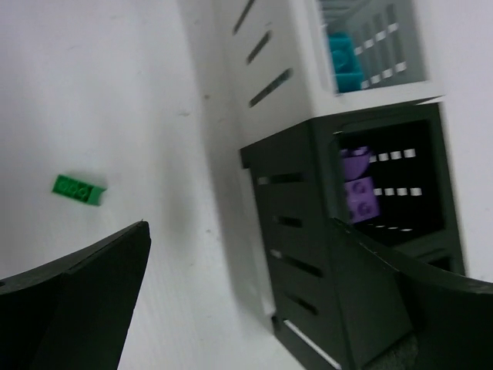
As the image shows it, is the green brick at [71, 188] left or right of the white container at [274, 38]?
1) left 2) right
Answer:
1
Does the green brick at [71, 188] need to move down or up in the image so that it reaches the white container at [274, 38]?
1) up 2) down
Answer:
1
